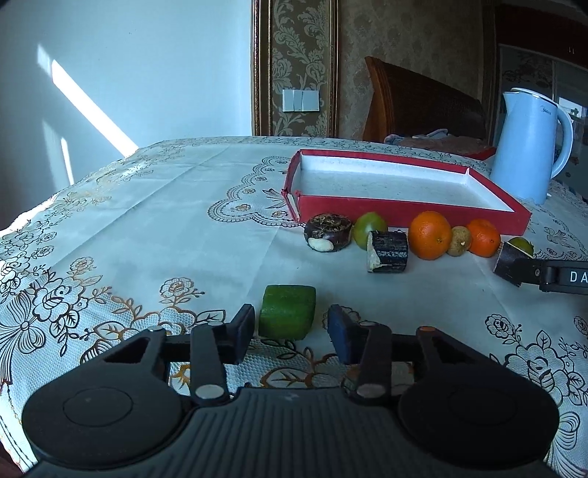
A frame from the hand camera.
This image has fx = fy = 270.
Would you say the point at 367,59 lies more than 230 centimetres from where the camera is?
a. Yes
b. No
b. No

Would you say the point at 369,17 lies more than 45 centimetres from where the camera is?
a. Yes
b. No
a. Yes

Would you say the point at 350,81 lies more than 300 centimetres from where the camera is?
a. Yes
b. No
b. No

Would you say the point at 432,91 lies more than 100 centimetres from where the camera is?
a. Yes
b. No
a. Yes

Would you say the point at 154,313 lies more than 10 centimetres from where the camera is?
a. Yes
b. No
a. Yes

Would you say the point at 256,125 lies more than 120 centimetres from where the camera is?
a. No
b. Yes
a. No

